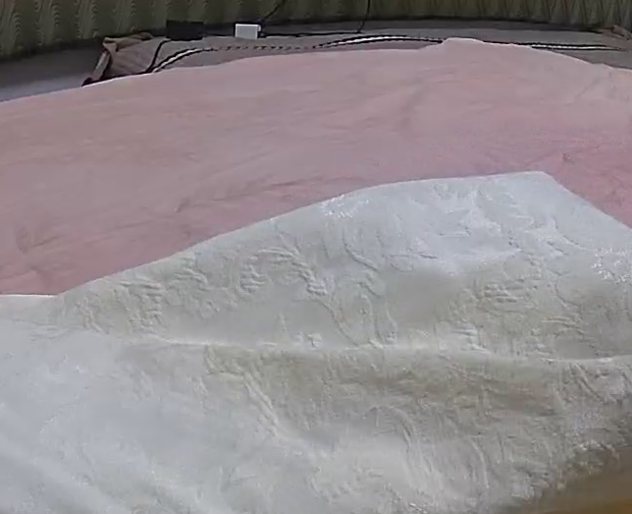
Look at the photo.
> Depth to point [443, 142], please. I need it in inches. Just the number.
18.7
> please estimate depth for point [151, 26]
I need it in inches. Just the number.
56.2
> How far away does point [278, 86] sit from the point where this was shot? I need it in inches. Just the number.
25.4
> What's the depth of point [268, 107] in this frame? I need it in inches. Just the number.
22.5
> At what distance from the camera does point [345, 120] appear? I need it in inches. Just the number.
20.7
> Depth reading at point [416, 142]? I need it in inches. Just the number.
18.8
